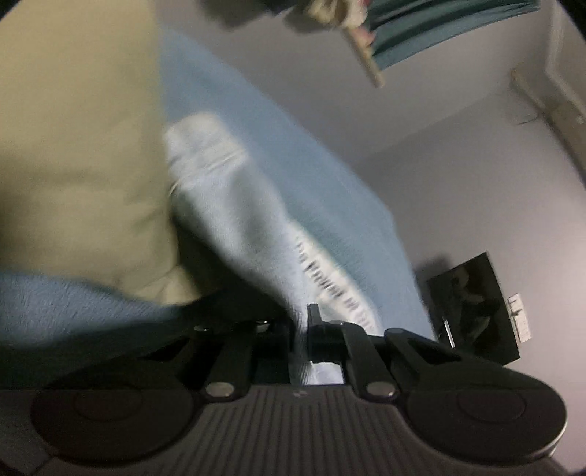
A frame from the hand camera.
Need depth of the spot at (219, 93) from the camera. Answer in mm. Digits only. 316
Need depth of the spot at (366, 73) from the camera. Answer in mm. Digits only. 1458
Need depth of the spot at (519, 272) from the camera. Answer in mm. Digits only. 1563
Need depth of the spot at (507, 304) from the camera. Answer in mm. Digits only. 1451
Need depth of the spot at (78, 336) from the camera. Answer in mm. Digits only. 90
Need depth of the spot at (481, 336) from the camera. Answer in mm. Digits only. 1511
